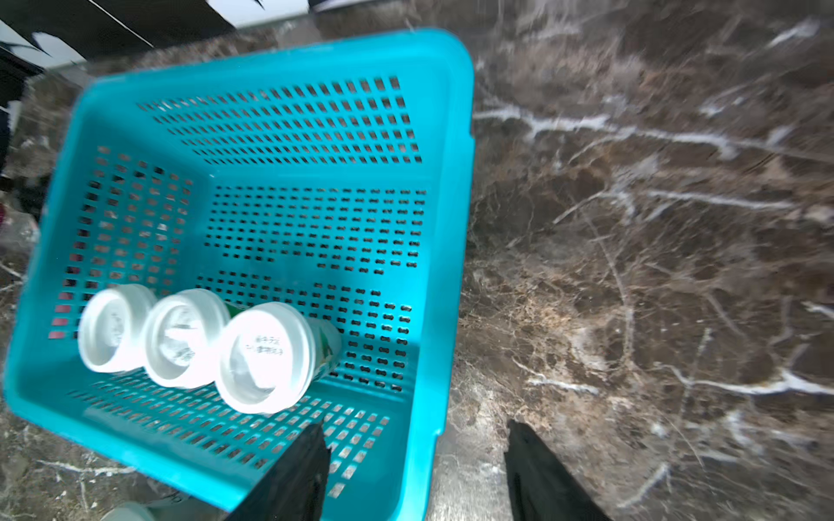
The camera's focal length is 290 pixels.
Q1. With sorted(objs, key=lambda o: -o.x), would the yogurt cup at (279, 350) appear before or after a detection at the image's centre column?
A1. After.

Q2. During a left-to-right gripper sweep in the camera's view, is the yogurt cup reached before or after the gripper's present spot?
A2. Before.

